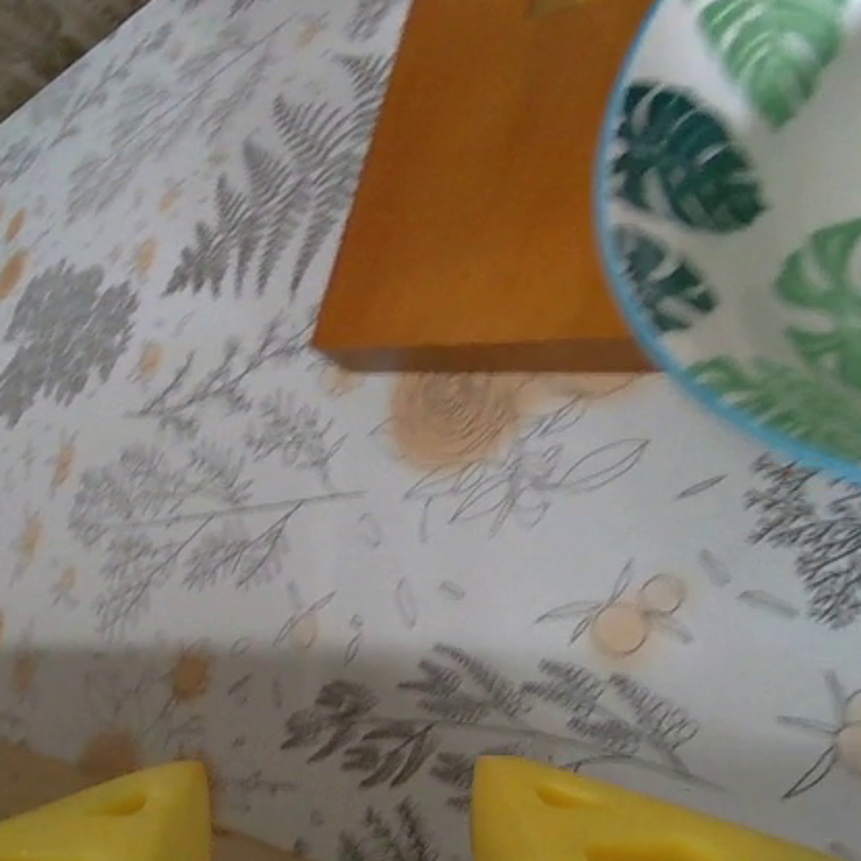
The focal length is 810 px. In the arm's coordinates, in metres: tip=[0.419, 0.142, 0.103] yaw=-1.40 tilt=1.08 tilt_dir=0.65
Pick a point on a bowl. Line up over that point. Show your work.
Bowl: at (791, 164)
Where the gripper would land: (641, 827)
Gap right in the image ~ 0.060 m
Gap up in the image ~ 0.107 m
Image right, in the arm's axes = (cos(yaw), sin(yaw)) = (cos(-1.40), sin(-1.40)) = (0.170, -0.985)
Image up, in the arm's axes = (-sin(yaw), cos(yaw)) = (0.985, 0.170)
Move = gap right * image right + gap up * image up = 0.060 * (0.170, -0.985) + 0.107 * (0.985, 0.170) = (0.116, -0.041) m
Goal = tip + move = (0.419, 0.142) + (0.116, -0.041) = (0.535, 0.101) m
Length of the move = sqrt(0.116**2 + (-0.041)**2) = 0.123 m
Lined up already (within 0.02 m)? 0.123 >= 0.02, so no
